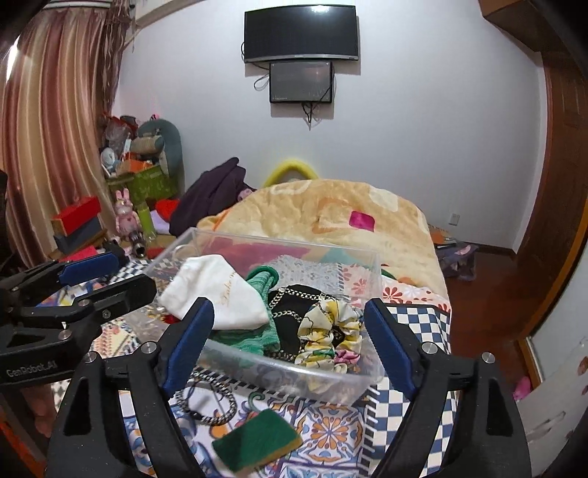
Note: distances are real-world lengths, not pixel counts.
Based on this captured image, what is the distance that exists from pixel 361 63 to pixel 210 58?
105.4 centimetres

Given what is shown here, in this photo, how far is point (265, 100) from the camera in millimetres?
1304

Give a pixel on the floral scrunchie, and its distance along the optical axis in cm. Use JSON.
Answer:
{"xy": [331, 327], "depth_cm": 18.3}

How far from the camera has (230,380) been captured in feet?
0.64

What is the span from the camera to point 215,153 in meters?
1.57

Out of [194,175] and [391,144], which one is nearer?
[391,144]

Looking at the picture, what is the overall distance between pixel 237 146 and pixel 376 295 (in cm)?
157.4

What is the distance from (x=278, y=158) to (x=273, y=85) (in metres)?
0.52

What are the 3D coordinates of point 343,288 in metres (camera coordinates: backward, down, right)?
(-0.287, 0.058, 0.073)

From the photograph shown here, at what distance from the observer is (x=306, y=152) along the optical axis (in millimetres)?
1450

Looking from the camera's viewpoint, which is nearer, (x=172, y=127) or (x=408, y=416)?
(x=408, y=416)

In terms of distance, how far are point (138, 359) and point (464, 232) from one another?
81.50 inches

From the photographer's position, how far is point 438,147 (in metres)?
1.20

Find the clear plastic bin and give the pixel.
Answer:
[279, 364]

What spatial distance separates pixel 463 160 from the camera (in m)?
1.19

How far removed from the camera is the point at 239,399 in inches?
6.98

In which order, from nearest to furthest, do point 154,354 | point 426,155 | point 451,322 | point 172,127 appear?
point 154,354 < point 451,322 < point 426,155 < point 172,127

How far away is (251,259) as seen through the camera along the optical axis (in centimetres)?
30.5

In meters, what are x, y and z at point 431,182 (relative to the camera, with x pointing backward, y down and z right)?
(-1.346, -0.438, 1.035)
